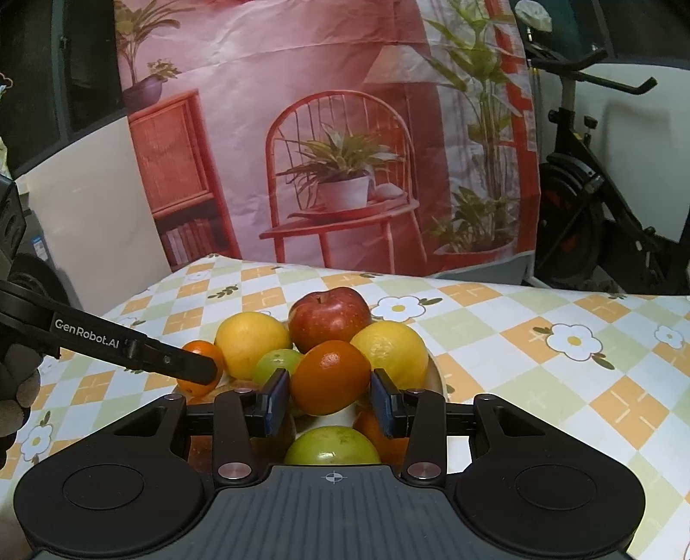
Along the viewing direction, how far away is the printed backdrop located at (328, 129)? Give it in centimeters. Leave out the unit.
75.1
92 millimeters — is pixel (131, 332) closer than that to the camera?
no
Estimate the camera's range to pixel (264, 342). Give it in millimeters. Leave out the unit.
232
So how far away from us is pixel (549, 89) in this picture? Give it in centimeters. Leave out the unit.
78.1
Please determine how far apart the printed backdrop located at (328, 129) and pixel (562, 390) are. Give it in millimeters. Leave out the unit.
784
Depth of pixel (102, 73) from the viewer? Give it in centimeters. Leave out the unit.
84.0
